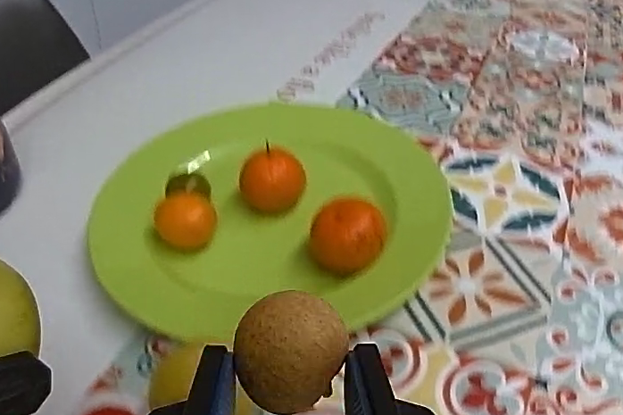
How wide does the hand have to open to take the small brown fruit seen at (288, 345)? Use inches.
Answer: 0.9 inches
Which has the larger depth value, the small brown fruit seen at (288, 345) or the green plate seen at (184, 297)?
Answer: The green plate
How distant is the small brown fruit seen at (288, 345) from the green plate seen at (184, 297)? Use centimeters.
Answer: 18.4 centimeters
